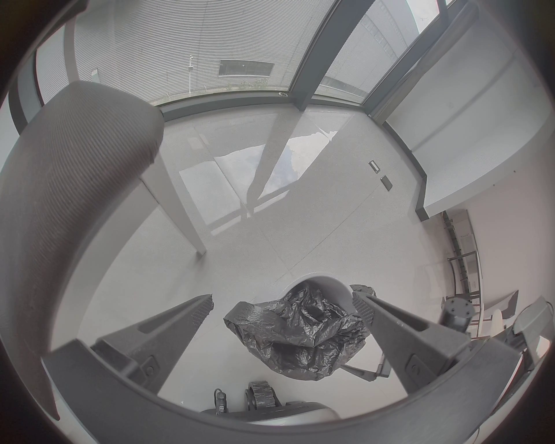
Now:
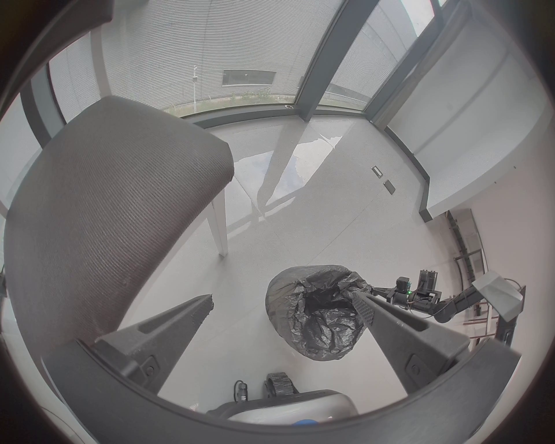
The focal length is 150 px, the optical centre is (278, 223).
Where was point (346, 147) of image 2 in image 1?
[342, 139]
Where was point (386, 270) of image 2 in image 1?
[379, 270]
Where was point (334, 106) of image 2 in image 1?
[331, 97]
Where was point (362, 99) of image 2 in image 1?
[360, 94]
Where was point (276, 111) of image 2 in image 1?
[269, 98]
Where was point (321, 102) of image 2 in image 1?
[317, 92]
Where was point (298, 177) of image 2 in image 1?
[293, 172]
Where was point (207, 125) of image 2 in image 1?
[194, 111]
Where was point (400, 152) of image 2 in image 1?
[398, 148]
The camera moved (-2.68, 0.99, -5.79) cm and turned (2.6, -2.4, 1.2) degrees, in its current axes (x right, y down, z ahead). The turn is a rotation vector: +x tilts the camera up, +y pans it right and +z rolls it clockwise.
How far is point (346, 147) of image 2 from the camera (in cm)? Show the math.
Same point in image 1: (342, 139)
Lens distortion: too large to triangulate
Depth ≈ 109.1 cm
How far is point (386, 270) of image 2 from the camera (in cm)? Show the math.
Same point in image 1: (379, 270)
Lens distortion: too large to triangulate
Depth ≈ 71.7 cm
